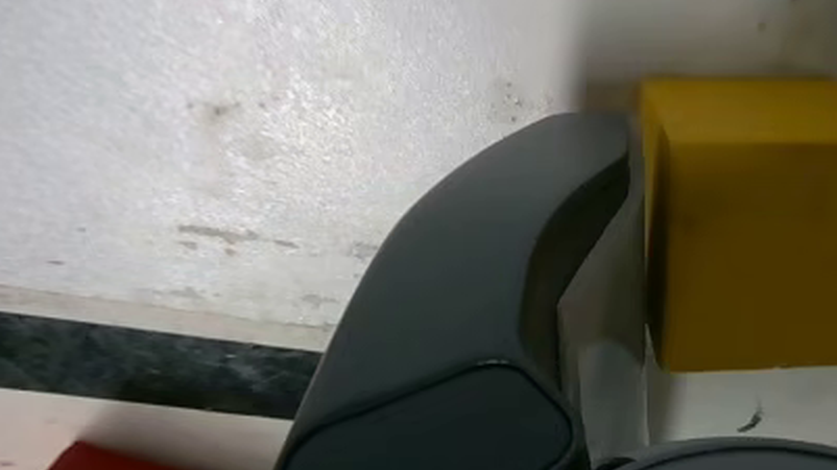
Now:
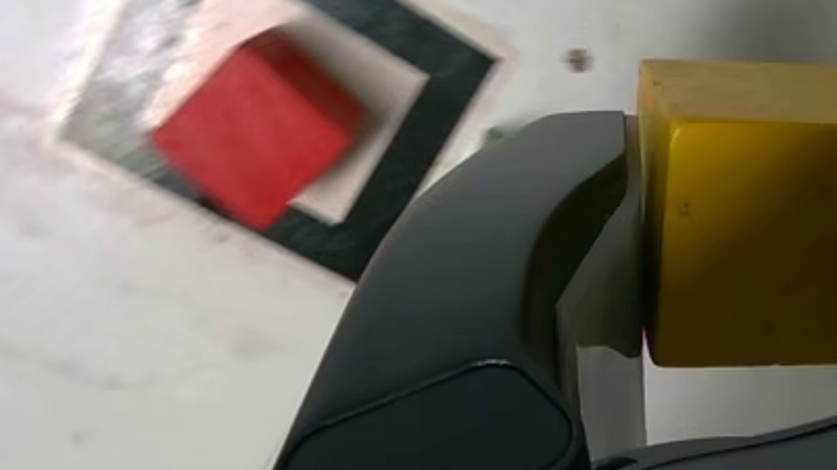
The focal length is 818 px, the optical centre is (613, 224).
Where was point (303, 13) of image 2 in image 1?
[95, 416]
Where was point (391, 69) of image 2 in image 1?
[253, 438]
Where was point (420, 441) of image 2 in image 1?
on the gripper
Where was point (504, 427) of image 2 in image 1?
on the gripper
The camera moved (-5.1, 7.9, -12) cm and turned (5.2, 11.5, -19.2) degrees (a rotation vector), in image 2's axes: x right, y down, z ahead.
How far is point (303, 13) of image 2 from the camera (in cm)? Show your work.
Same point in image 1: (95, 416)
Lens distortion: small
Corrected for the turn = (95, 416) rotated by (-5.2, -11.5, 19.2) degrees = (-241, 287)
Parallax in x = -241 - 303 = -544 px
Pixels from centre = -241 - 613 = -854 px
Depth = (focal length · move right - pixels from centre · move ahead) / parallax = (818 · (-5.1) - (-854) · (-12)) / (-544) = (-4171.8 - 10248) / (-544) = -14419.8 / (-544) = 26.5 cm
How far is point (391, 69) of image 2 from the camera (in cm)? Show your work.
Same point in image 1: (253, 438)
Lens distortion: small
Corrected for the turn = (253, 438) rotated by (-5.2, -11.5, 19.2) degrees = (-49, 369)
Parallax in x = -49 - 391 = -440 px
Pixels from centre = -49 - 613 = -662 px
Depth = (focal length · move right - pixels from centre · move ahead) / parallax = (818 · (-5.1) - (-662) · (-12)) / (-440) = (-4171.8 - 7944) / (-440) = -12115.8 / (-440) = 27.5 cm
